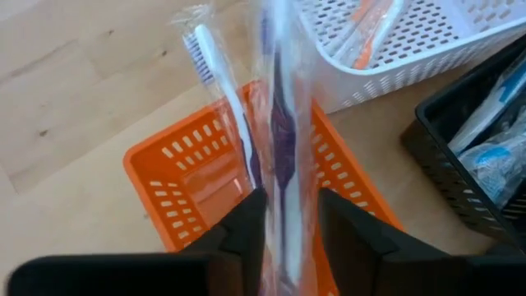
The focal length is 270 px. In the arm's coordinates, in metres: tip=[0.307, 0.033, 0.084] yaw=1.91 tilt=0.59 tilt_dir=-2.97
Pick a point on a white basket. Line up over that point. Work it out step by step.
White basket: pixel (446, 30)
Going straight down, the gripper lands at: (282, 199)
Offset right in the image ≈ 0.164 m
Offset up in the image ≈ 0.154 m
Image right, in the arm's axes = (cos(yaw), sin(yaw)) = (cos(1.91), sin(1.91)) = (-0.333, 0.943)
Image up, in the arm's axes = (-sin(yaw), cos(yaw)) = (-0.943, -0.333)
Move = offset right × image right + offset up × image up = 0.164 × (-0.333, 0.943) + 0.154 × (-0.943, -0.333) = (-0.200, 0.103) m
Target = tip + move = (0.307, 0.033) + (-0.200, 0.103) = (0.107, 0.136) m
Distance to move = √((-0.200)² + 0.103²) = 0.225 m
Lined up already (within 0.02 m)? 0.225 ≥ 0.02, so no
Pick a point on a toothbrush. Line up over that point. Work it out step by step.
Toothbrush: pixel (209, 60)
Going straight down, the gripper lands at: (282, 199)
Offset right in the image ≈ -0.038 m
Offset up in the image ≈ 0.075 m
Image right, in the arm's axes = (cos(yaw), sin(yaw)) = (cos(1.91), sin(1.91)) = (-0.333, 0.943)
Image up, in the arm's axes = (-sin(yaw), cos(yaw)) = (-0.943, -0.333)
Move = offset right × image right + offset up × image up = -0.038 × (-0.333, 0.943) + 0.075 × (-0.943, -0.333) = (-0.058, -0.061) m
Target = tip + move = (0.307, 0.033) + (-0.058, -0.061) = (0.249, -0.028) m
Distance to move = √((-0.058)² + (-0.061)²) = 0.084 m
Lined up already (within 0.02 m)? 0.084 ≥ 0.02, so no
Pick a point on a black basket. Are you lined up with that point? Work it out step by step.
Black basket: pixel (508, 228)
Going straight down, the gripper lands at: (282, 199)
Offset right in the image ≈ 0.134 m
Offset up in the image ≈ -0.016 m
Image right, in the arm's axes = (cos(yaw), sin(yaw)) = (cos(1.91), sin(1.91)) = (-0.333, 0.943)
Image up, in the arm's axes = (-sin(yaw), cos(yaw)) = (-0.943, -0.333)
Move = offset right × image right + offset up × image up = 0.134 × (-0.333, 0.943) + (-0.016) × (-0.943, -0.333) = (-0.030, 0.132) m
Target = tip + move = (0.307, 0.033) + (-0.030, 0.132) = (0.277, 0.165) m
Distance to move = √((-0.030)² + 0.132²) = 0.135 m
Lined up (within 0.02 m)? 0.135 ≥ 0.02, so no
